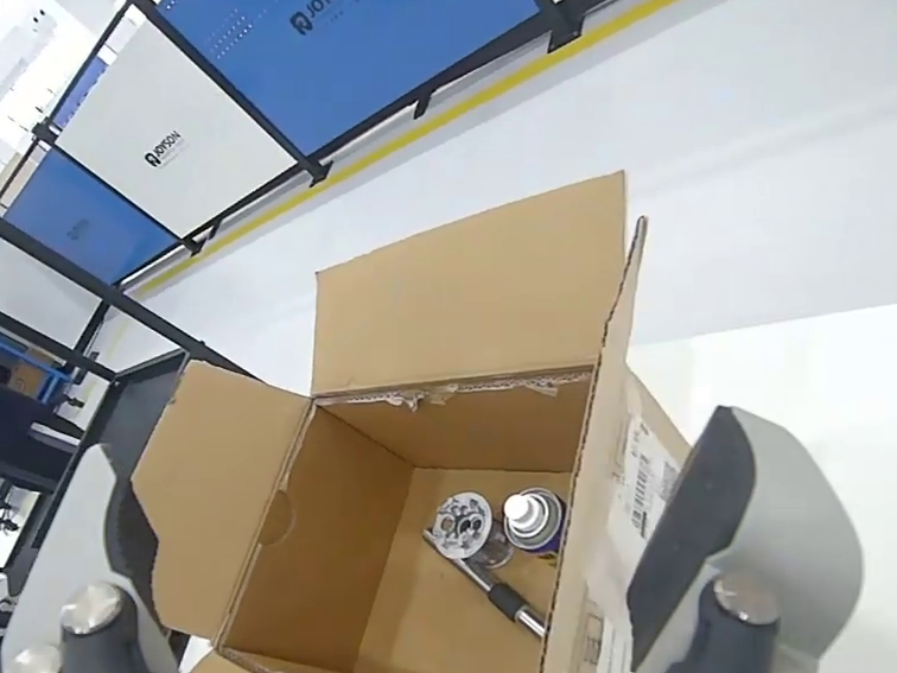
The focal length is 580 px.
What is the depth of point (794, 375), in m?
0.42
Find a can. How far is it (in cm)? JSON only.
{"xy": [533, 515], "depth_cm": 38.2}
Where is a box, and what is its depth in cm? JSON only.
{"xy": [470, 349], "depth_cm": 40.8}
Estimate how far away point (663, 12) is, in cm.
185.5
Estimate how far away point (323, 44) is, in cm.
232.6
